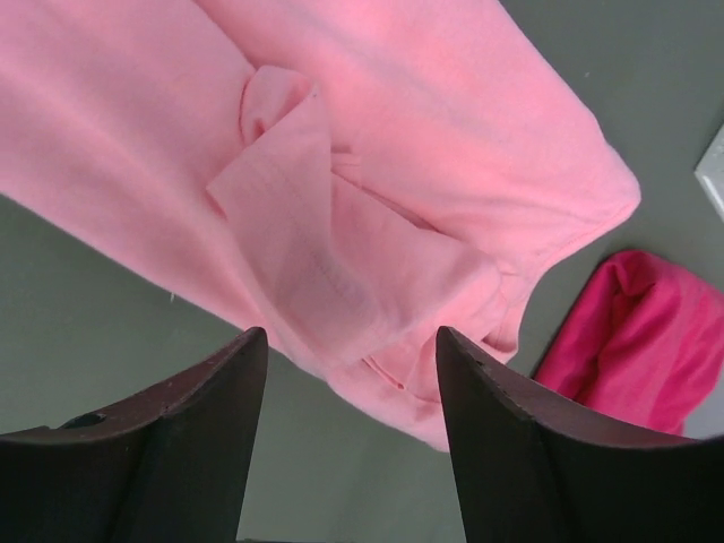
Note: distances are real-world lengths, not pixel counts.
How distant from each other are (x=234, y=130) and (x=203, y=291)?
0.07m

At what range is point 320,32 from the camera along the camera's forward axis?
0.17 metres

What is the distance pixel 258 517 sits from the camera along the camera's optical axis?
0.25 metres

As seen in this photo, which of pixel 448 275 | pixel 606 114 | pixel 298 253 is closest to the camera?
pixel 298 253

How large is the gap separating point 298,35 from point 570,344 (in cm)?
26.9

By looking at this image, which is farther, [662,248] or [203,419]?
[662,248]

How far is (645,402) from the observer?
1.122 ft

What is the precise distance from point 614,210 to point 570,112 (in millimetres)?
73

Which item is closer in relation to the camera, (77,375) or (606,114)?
(77,375)

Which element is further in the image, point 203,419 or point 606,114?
point 606,114

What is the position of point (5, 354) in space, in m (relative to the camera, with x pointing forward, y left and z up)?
(0.163, 0.133, -0.030)

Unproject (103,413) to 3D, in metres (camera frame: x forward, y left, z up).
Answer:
(0.078, 0.046, -0.025)

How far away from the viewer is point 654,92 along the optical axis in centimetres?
28.3

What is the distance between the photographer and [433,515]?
1.082ft

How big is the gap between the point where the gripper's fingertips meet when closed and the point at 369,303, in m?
0.03

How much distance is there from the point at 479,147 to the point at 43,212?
18.8 centimetres

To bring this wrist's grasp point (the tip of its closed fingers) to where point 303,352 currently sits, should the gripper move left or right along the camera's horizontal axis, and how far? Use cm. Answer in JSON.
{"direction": "left", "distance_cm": 2.1}

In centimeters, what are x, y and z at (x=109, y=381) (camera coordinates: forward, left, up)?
(18.5, 10.6, -4.5)

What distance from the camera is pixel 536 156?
0.782ft

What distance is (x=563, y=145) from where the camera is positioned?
0.786 ft

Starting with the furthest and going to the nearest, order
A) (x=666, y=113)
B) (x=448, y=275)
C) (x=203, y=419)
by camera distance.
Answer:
(x=666, y=113)
(x=448, y=275)
(x=203, y=419)

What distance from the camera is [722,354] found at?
377mm

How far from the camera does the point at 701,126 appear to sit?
32.0cm

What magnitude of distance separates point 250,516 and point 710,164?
1.307 ft

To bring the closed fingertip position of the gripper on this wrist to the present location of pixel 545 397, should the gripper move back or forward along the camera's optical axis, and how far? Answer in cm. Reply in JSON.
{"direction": "back", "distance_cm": 6.1}

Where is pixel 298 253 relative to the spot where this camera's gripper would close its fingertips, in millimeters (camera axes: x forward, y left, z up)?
(21, 21, 28)

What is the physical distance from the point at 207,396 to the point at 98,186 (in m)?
0.10
